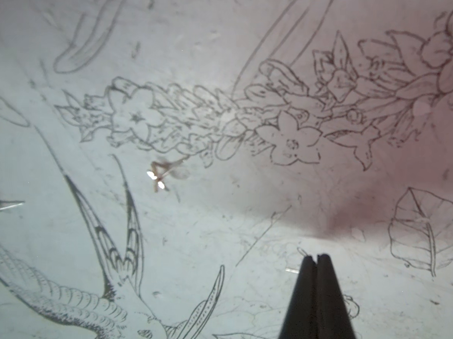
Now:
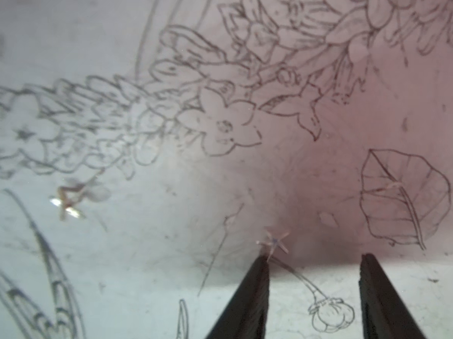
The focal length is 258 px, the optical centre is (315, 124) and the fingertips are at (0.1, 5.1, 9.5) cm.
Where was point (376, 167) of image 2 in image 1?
[411, 202]
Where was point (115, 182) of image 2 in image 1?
[195, 167]
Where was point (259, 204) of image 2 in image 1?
[304, 209]
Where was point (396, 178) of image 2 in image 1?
[426, 215]
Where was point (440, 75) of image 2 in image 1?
out of view
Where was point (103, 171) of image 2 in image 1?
[188, 157]
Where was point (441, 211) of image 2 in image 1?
out of view
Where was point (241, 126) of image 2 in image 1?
[306, 146]
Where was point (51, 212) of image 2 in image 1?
[141, 178]
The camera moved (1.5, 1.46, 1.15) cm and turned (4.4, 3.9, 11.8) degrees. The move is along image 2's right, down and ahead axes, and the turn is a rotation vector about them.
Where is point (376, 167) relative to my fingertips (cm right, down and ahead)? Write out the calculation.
In image 1: (411, 202)
Lens distortion: small
With the camera's turn undone = (411, 202) rotated by (-4.4, -3.9, -11.8) degrees = (409, 202)
Parallax in y = 202 - 167 = 35 px
Pixels from centre = 202 - 124 = 78 px
Depth = (focal length * move down - pixels from centre * move ahead) / parallax = (258 * 1.46 - 78 * 1.15) / 35 = (376.68 - 89.7) / 35 = 286.98 / 35 = 8.2 cm
Right of the camera = (x - centre x) * depth / focal length = (376 - 315) * 8.2 / 258 = 1.9 cm
Down from the camera = (y - centre y) * depth / focal length = (167 - 124) * 8.2 / 258 = 1.4 cm
Offset = (right, down, depth) - fingertips = (1.9, 1.4, 8.2) - (0.1, 5.1, 9.5) = (1.8, -3.7, -1.3) cm
Between the fingers? no
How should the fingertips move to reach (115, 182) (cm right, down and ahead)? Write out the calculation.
In image 1: (195, 167)
Lens distortion: small
With the camera's turn undone = (195, 167) rotated by (-4.4, -3.9, -11.8) degrees = (185, 216)
Parallax in x = 185 - 115 = 70 px
Pixels from centre = 185 - 315 = -130 px
Depth = (focal length * move right - pixels from centre * move ahead) / parallax = (258 * 1.5 - (-130) * 1.15) / 70 = (387 - (-149.5)) / 70 = 536.5 / 70 = 7.7 cm
Right of the camera = (x - centre x) * depth / focal length = (115 - 315) * 7.7 / 258 = -6.0 cm
Down from the camera = (y - centre y) * depth / focal length = (182 - 124) * 7.7 / 258 = 1.7 cm
Offset = (right, down, depth) - fingertips = (-6.0, 1.7, 7.7) - (0.1, 5.1, 9.5) = (-6.1, -3.4, -1.8) cm
Between the fingers? no
